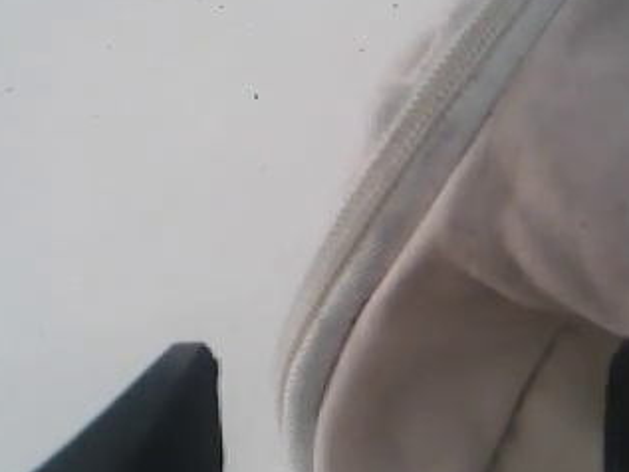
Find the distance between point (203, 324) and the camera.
38.5cm.
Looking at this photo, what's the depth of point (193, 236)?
40.5cm.
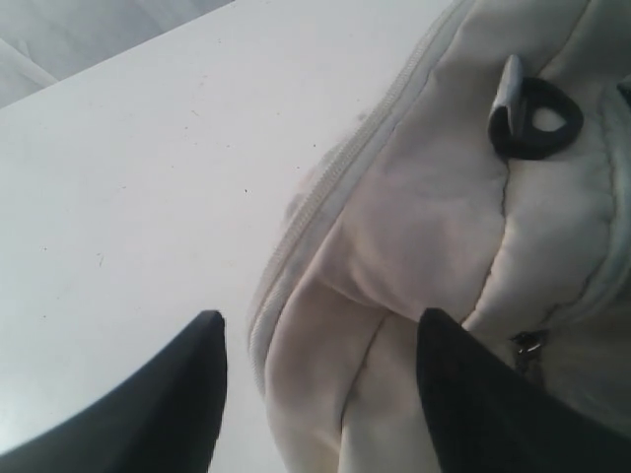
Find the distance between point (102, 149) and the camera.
53.5cm.
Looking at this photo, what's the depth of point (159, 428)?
7.4cm.
